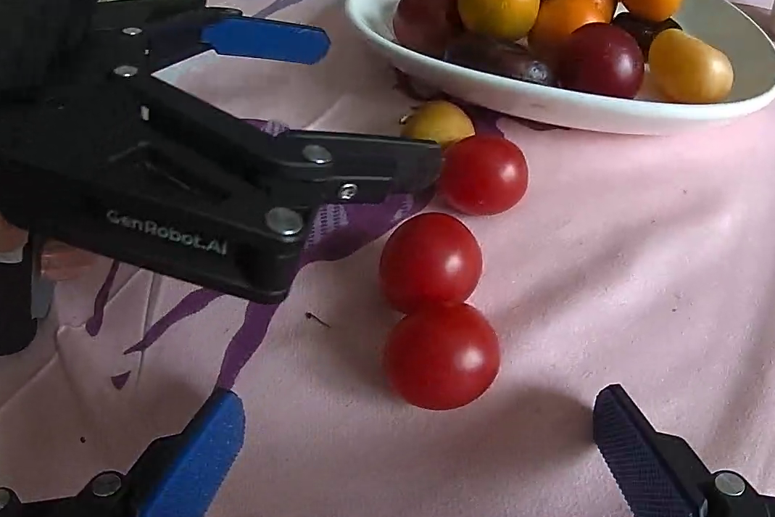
In standard pixel coordinates, does the dark fruit at (x=600, y=61) have a larger x-coordinate than the tomato at (x=444, y=356)? Answer: yes
Does the tomato at (x=444, y=356) miss out on being the more distant of it and the dark fruit at (x=600, y=61) from the lens? Answer: yes
If a loop walks image rows from top to bottom, which of the dark fruit at (x=600, y=61) or the tomato at (x=444, y=356) does it hit first? Answer: the dark fruit
With one ping from a sonar on the camera, would it pick up the echo off the tomato at (x=444, y=356) before the one off the dark fruit at (x=600, y=61)? Answer: yes
If the photo is flipped horizontally, on which side of the dark fruit at (x=600, y=61) would the tomato at (x=444, y=356) appear: left or right? Answer: right
